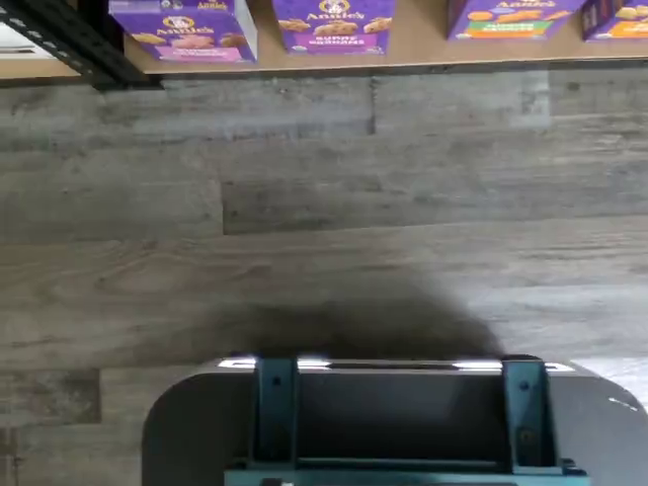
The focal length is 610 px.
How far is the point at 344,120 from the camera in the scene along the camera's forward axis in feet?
3.07

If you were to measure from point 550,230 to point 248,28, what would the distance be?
523mm

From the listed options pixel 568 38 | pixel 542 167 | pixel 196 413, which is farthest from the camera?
pixel 542 167

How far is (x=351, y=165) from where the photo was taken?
3.067ft

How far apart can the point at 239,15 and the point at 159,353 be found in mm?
514

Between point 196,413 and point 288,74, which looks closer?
point 196,413

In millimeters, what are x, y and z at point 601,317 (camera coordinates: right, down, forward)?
(404, 95, 921)

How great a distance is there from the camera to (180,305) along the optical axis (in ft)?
3.09

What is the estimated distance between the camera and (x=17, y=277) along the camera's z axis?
0.95 meters

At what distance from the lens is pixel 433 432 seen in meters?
0.62

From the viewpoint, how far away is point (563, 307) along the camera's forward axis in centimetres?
92.3

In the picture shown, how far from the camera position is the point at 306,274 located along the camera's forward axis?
3.066 feet

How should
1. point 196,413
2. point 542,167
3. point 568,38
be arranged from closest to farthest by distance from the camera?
point 196,413 < point 568,38 < point 542,167

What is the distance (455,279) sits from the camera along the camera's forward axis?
0.93 meters

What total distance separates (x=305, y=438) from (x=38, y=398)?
53.4 centimetres

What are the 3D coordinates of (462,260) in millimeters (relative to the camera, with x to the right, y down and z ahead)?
(197, 10, 928)

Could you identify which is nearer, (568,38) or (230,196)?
(568,38)

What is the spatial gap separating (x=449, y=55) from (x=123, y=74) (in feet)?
1.51

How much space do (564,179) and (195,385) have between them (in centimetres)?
62.4

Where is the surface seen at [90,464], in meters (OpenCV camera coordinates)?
(-0.371, 0.322, 0.943)

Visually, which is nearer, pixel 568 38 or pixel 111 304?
pixel 568 38

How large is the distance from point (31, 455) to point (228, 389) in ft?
1.65

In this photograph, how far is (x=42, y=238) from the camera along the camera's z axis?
94.9cm
